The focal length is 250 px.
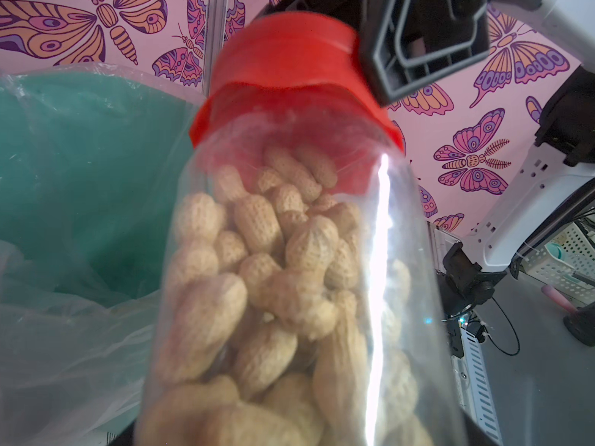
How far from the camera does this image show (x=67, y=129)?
241 millimetres

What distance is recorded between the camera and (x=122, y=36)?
1.636ft

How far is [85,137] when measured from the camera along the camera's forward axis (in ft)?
0.842

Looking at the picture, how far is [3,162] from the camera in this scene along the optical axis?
0.679 feet

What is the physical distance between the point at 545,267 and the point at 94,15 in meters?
1.170

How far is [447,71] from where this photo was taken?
95 millimetres

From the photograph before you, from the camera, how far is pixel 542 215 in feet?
1.112

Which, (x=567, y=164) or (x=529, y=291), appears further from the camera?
(x=529, y=291)

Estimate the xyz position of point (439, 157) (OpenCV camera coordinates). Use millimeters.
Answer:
(376, -163, 660)

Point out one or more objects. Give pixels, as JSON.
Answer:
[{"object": "moldy peanuts", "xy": [267, 272]}]

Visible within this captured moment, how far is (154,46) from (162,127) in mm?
436

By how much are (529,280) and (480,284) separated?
0.459 metres

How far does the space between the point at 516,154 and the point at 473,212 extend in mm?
173

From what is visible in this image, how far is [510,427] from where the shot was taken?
1.319 ft

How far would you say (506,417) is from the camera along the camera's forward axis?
0.411 metres

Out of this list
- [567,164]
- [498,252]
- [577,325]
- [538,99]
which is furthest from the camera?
[577,325]

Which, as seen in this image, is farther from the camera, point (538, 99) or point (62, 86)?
point (538, 99)

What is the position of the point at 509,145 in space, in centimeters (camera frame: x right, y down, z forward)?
(51.5, -17.7, 60.4)
